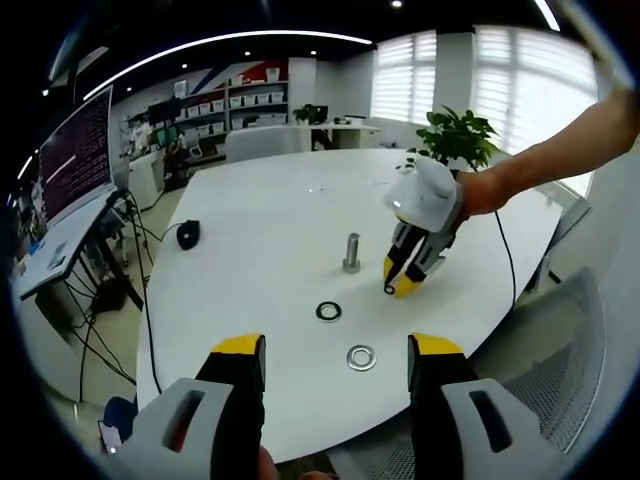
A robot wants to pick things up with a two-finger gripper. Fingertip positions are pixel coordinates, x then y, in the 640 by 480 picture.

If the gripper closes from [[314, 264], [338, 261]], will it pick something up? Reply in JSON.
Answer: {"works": false, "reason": "misses"}

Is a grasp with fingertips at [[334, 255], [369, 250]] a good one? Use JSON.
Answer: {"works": true}

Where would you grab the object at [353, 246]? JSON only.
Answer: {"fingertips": [[341, 252], [363, 250]]}

